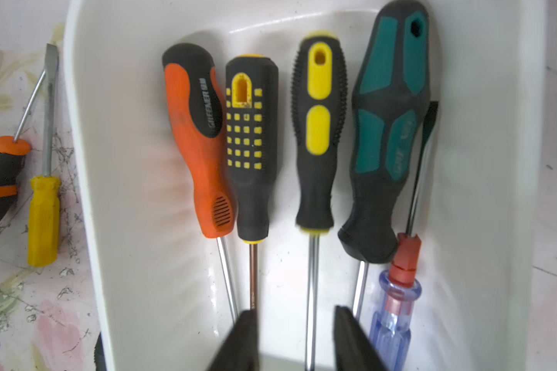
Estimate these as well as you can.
Would a small leftward step of the gripper, as seen by the wrist camera, shrink its side-to-side gap to the yellow-handled screwdriver @ (45, 201)?
yes

If a robot cleared objects in order of distance from the camera, nearest first, would the yellow-handled screwdriver @ (45, 201) be cleared before the long screwdriver @ (318, 79)?
no

If the image were spun a whole turn in its own plane, would the long screwdriver @ (318, 79) lie to the right or left of the yellow-handled screwdriver @ (45, 201)?
right

Pulled directly away from the camera, would the yellow-handled screwdriver @ (45, 201) lead the way ahead of the long screwdriver @ (318, 79)?
yes

